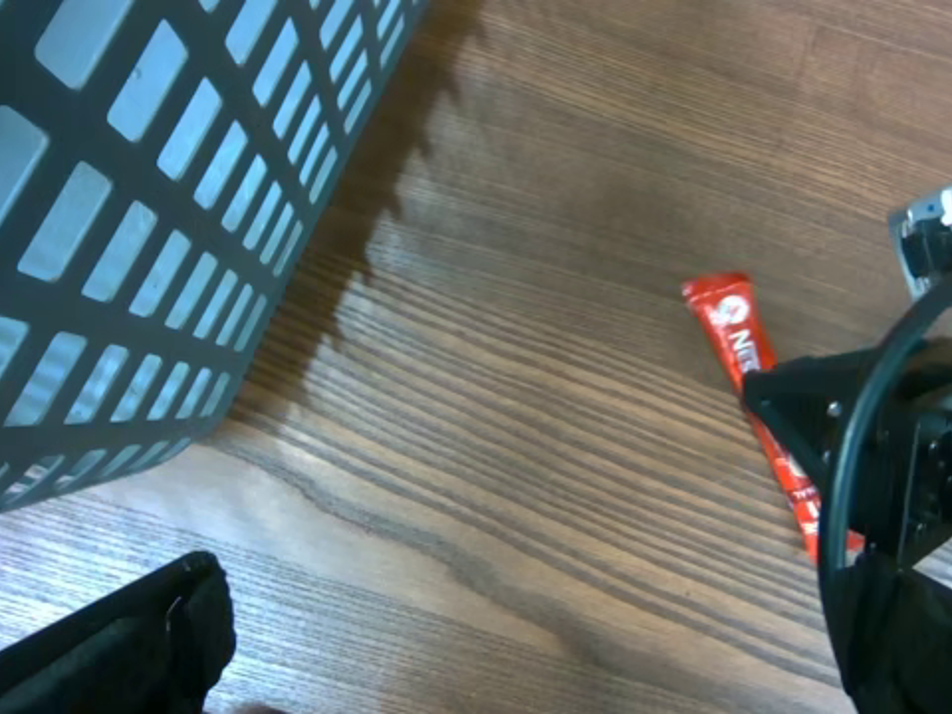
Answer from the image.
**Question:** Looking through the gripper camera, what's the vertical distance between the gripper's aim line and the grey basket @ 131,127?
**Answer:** Roughly 55 millimeters up.

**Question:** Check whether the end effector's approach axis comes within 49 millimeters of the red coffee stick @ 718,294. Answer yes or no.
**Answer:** No.

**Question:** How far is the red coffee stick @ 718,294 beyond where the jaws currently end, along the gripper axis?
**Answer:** About 240 millimeters.

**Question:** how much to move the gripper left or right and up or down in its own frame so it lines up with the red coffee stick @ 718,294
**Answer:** Move the gripper 90 millimeters to the right and 43 millimeters down.

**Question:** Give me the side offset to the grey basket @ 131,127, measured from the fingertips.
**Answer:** 95 millimeters to the left, approximately.

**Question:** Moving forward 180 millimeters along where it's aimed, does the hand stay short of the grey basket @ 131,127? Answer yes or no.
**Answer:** No.

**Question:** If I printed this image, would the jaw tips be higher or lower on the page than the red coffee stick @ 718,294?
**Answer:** In the image, the jaw tips appear lower than the red coffee stick @ 718,294.

